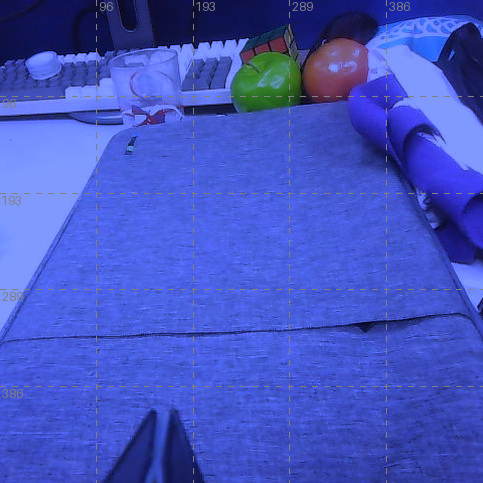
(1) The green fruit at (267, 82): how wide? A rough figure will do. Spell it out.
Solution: Eighty millimetres.
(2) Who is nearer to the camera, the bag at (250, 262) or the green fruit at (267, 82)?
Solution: The bag.
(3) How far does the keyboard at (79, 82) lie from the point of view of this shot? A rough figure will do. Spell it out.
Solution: Six hundred fifty-eight millimetres.
